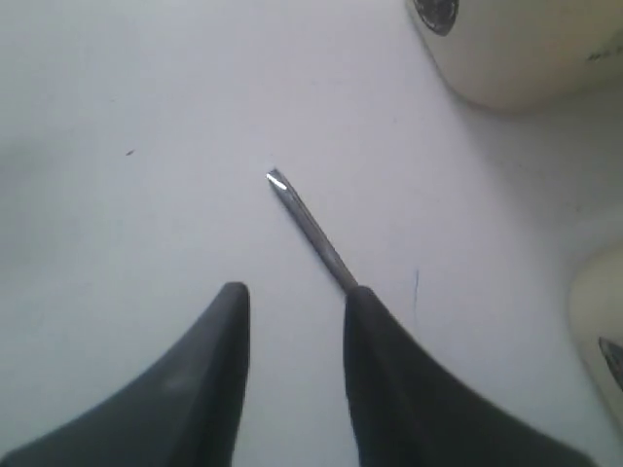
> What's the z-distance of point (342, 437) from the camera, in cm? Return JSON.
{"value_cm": 28.0}
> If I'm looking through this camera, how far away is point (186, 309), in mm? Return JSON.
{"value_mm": 304}
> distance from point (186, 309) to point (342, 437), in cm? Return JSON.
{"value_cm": 12.1}
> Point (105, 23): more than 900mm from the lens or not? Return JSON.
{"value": false}
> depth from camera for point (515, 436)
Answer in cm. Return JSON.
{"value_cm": 6.9}
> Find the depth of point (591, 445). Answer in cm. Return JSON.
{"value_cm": 28.6}
